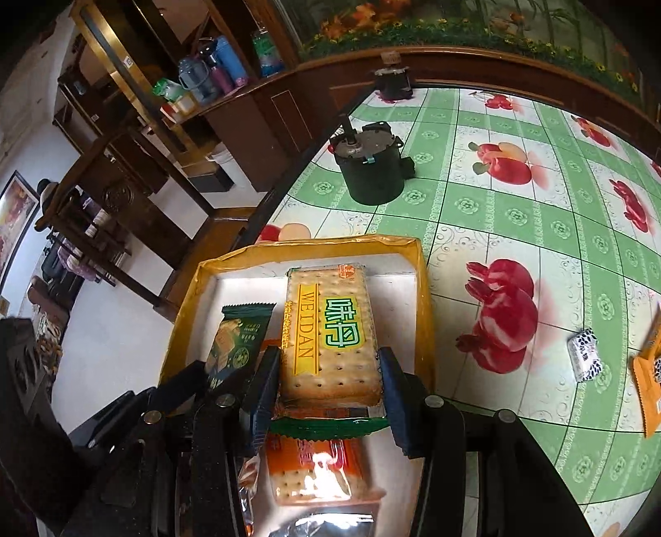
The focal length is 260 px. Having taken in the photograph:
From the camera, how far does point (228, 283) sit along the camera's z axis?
0.223 meters

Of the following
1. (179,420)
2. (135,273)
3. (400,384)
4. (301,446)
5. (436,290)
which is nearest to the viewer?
(179,420)

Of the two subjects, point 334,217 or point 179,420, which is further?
point 334,217

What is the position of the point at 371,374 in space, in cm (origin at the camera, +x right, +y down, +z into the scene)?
(1.8, 4.7, 10.5)

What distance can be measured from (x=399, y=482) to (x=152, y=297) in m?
0.821

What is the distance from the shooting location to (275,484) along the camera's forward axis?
0.111m

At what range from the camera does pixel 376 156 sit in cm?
19.5

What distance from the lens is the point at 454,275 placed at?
6.93 inches

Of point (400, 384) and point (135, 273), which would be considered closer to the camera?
point (400, 384)

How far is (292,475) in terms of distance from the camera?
11.2cm

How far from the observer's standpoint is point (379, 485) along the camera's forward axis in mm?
111

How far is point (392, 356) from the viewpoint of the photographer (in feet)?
0.349

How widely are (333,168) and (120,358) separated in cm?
210.3

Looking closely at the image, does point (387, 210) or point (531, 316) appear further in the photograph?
point (387, 210)

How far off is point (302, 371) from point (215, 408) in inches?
1.78

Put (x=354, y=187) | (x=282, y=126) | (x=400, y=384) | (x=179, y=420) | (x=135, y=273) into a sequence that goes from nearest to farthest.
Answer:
(x=179, y=420)
(x=400, y=384)
(x=354, y=187)
(x=282, y=126)
(x=135, y=273)

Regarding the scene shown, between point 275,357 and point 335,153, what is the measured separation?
7.22 inches

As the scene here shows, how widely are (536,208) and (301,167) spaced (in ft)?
0.867

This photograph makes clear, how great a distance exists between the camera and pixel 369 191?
0.225 m

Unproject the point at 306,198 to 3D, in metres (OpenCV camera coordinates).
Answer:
(-0.025, -0.076, 0.269)

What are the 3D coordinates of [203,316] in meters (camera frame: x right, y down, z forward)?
(-0.116, 0.043, 0.208)

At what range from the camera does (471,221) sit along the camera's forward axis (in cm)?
19.5

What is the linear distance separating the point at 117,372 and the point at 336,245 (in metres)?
2.133
